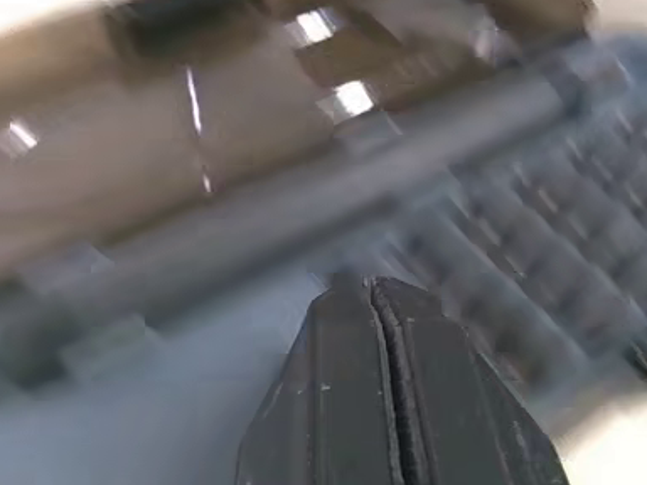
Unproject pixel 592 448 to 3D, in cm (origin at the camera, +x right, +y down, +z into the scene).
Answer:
(4.9, 3.8, 12.4)

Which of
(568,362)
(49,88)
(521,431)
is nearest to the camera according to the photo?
(521,431)

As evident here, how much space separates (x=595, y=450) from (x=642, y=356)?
23mm

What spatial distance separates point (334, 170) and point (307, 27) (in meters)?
0.069

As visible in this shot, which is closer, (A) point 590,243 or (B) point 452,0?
(A) point 590,243

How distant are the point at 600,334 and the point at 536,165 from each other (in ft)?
0.182

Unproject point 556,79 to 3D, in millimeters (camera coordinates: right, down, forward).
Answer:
(66, -46, 192)

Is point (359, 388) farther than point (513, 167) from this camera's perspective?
No

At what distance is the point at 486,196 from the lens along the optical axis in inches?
6.63

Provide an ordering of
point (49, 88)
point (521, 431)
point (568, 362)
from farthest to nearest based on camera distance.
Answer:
point (49, 88) > point (568, 362) > point (521, 431)

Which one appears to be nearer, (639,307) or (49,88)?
(639,307)

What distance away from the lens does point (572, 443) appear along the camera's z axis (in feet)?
0.409

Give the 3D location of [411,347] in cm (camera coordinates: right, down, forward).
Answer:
(1.0, 1.1, 7.3)

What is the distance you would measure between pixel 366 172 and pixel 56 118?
0.099 metres

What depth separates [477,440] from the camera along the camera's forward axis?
6.4 cm

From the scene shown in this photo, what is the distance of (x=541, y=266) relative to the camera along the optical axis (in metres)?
0.156

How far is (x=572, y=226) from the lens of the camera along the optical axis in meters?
0.163

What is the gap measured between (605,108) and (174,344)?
13.0 cm

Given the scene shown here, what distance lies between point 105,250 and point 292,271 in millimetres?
41

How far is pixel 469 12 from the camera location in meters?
0.220

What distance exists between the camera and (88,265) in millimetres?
143

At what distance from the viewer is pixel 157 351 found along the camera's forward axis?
5.28 inches

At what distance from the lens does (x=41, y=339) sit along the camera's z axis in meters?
0.136
